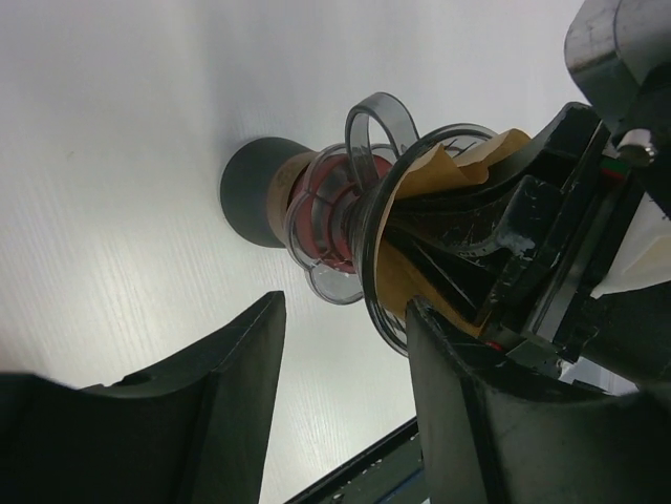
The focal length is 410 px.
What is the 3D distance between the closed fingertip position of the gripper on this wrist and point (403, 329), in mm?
32

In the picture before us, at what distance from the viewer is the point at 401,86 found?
396 millimetres

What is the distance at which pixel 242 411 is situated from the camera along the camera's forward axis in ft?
0.29

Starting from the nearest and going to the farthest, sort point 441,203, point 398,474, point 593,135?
point 593,135
point 441,203
point 398,474

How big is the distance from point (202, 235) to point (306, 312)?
125 millimetres

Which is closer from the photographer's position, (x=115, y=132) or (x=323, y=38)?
(x=115, y=132)

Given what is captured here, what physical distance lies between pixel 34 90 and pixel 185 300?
6.70 inches

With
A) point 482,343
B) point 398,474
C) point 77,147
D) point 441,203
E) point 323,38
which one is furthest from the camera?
point 398,474

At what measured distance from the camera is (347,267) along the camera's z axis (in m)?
0.23

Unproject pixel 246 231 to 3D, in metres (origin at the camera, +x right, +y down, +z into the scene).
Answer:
(-0.074, -0.017, 0.322)

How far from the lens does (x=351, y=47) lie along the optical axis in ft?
1.17

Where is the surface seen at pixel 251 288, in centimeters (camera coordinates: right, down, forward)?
(-7.8, 3.1, 35.6)

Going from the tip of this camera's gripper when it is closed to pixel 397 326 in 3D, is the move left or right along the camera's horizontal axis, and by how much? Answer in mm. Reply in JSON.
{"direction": "right", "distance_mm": 22}

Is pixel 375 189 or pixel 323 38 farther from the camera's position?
pixel 323 38

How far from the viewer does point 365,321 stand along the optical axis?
43.7 centimetres

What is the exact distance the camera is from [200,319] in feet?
1.10

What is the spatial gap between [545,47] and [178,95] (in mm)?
449

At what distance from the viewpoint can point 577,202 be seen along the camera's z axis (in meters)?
0.12

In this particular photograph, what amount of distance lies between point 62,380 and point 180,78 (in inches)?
9.14

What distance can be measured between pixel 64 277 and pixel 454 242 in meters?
0.27

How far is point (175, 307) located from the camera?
0.32 meters

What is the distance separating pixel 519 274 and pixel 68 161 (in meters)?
0.28

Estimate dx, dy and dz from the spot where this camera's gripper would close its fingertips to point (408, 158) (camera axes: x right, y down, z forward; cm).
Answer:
(2.6, -5.6, 1.2)

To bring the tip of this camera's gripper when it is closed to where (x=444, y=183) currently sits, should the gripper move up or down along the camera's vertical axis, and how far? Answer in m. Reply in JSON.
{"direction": "up", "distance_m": 0.047}

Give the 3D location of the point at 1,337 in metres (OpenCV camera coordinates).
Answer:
(-0.222, 0.056, 0.265)

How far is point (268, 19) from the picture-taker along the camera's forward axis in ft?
1.03
